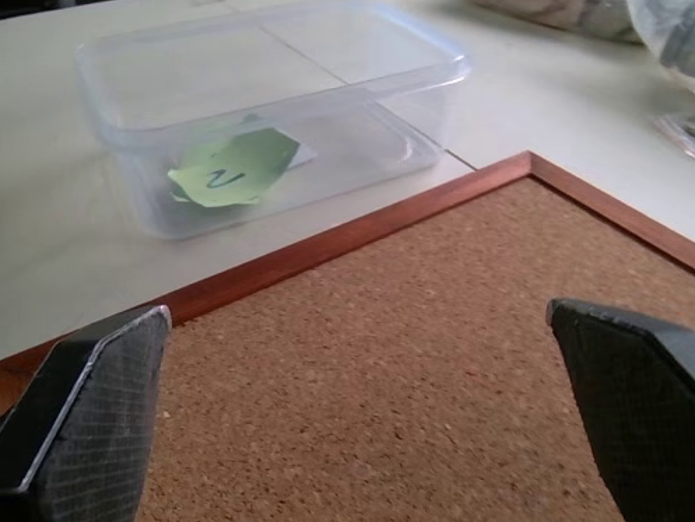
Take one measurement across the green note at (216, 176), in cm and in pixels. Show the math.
Real size ≈ 6.4 cm
Edge pixels: (170, 188), (294, 157)
Size in pixels = sqrt((294 - 170)^2 + (188 - 157)^2) = 128 px
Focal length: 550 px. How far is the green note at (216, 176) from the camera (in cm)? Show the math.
Distance = focal length * real size / size in pixels = 550 * 6.4 / 128 = 27.5 cm
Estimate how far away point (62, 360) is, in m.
0.070
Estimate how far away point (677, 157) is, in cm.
31.1
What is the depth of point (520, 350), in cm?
21.3
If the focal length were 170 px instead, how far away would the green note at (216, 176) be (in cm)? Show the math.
Distance = focal length * real size / size in pixels = 170 * 6.4 / 128 = 8.5 cm
